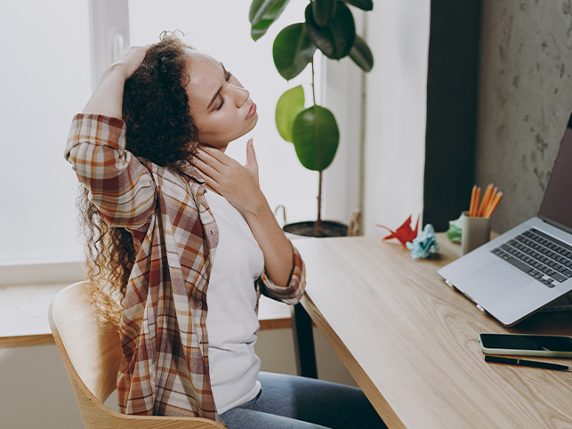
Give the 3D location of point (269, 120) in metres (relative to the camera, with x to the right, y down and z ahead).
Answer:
(-0.07, -0.38, 2.13)

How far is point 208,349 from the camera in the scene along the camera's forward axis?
89 cm

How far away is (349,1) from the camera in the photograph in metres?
1.67

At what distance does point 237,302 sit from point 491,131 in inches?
41.9

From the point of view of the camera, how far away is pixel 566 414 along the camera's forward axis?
26.1 inches

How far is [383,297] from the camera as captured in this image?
107 centimetres

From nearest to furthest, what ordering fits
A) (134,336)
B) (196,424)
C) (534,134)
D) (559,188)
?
(196,424) → (134,336) → (559,188) → (534,134)

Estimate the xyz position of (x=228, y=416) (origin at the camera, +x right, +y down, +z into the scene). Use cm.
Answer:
(-10, 35, 90)

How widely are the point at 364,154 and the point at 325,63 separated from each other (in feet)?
1.32

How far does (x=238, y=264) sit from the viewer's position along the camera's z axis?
0.92 metres

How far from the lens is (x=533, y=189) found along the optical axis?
4.63 ft

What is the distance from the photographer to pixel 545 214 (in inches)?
45.4

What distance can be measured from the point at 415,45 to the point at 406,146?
1.07ft

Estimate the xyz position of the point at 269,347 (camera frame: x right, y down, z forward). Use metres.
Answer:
(-0.06, 0.44, 1.71)

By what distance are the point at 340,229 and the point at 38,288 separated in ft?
3.82

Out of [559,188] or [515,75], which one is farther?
[515,75]

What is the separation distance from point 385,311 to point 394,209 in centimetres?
95

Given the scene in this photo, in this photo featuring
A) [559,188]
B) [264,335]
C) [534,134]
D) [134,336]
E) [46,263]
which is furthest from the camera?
[46,263]

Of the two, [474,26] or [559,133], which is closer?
[559,133]

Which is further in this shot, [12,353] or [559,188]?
[12,353]

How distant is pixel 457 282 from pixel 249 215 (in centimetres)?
47

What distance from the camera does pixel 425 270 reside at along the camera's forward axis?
1230mm

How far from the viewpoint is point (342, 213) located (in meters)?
2.24
